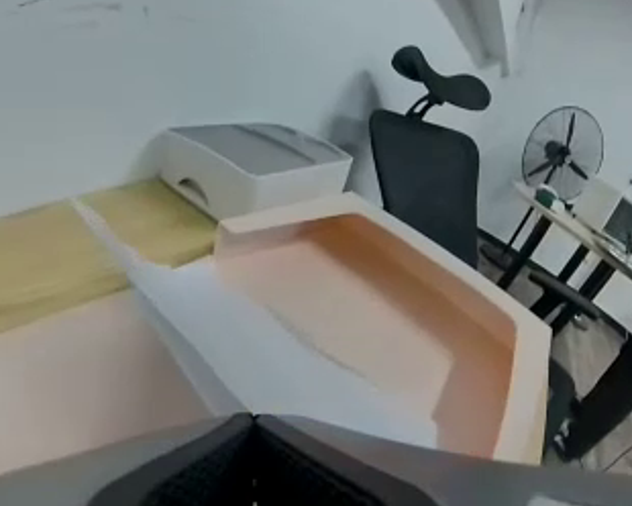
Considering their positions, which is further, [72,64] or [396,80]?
[396,80]

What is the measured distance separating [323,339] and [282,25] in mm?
561

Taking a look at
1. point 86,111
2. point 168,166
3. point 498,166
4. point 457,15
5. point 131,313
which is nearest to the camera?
point 131,313

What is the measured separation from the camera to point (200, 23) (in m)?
0.38

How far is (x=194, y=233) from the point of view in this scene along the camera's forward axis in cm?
37.4

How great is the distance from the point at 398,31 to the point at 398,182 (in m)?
0.52

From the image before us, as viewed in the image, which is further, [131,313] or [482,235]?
[482,235]

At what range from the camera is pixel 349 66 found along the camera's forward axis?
76.1 cm

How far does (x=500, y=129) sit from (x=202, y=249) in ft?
11.38

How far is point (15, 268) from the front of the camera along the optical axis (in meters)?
0.23

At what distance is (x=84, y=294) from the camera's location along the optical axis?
243mm

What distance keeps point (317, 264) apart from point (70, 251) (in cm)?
29.4

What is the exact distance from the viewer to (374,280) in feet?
1.27

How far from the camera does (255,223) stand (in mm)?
324

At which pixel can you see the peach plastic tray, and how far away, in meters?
(500, 345), 0.343 meters

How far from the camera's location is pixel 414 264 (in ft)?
1.30

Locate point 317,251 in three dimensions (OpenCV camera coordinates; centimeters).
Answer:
(0.2, -0.1, 40.3)

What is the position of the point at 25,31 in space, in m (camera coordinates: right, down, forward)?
(-0.302, -0.255, 0.203)
